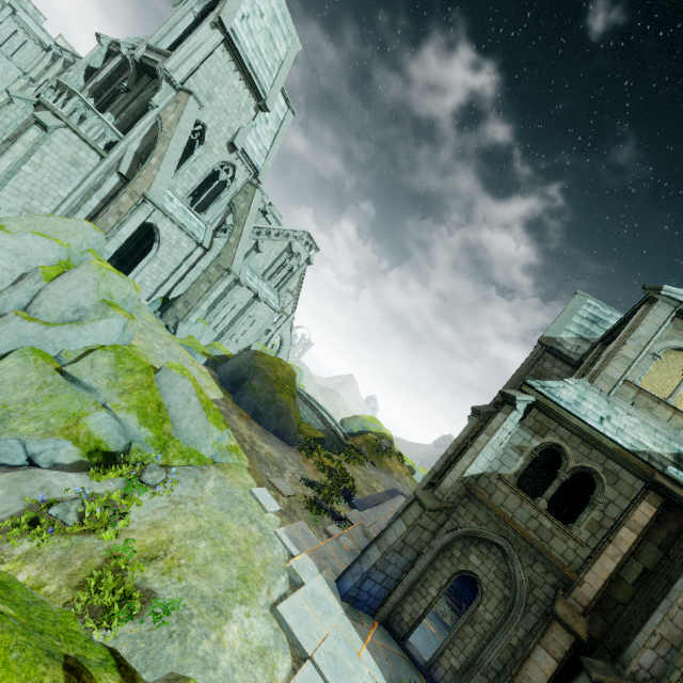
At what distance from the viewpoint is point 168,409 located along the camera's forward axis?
12.2m

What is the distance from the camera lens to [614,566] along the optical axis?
28.8 feet

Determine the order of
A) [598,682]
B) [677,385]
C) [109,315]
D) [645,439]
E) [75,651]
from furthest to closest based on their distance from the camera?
[109,315], [677,385], [645,439], [598,682], [75,651]

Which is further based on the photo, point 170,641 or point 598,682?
point 598,682

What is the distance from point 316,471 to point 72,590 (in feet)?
45.8

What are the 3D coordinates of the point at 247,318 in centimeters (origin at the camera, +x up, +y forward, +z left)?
(225, 3350, 926)

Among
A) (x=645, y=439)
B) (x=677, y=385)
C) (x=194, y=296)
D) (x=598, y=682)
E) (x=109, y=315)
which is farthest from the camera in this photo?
(x=194, y=296)

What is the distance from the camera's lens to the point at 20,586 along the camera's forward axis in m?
3.74

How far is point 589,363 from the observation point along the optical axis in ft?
50.2

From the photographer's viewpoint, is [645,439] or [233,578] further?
[645,439]

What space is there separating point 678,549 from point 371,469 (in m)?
24.5

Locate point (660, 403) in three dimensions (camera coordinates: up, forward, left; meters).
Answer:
(-1.95, 10.67, -9.95)

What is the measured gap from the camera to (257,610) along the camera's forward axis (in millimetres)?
7527

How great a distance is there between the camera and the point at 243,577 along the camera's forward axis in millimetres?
8078

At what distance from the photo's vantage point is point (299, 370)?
43.8 m

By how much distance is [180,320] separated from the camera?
22.7 metres

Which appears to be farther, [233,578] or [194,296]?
[194,296]

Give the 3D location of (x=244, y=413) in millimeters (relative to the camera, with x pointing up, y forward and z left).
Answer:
(-4100, 19438, 5497)

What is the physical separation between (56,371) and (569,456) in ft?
53.9

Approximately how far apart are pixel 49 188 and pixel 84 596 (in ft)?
67.1

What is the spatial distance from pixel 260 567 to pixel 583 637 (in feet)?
26.2

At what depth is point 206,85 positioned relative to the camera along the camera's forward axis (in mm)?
20125

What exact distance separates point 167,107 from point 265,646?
79.2ft
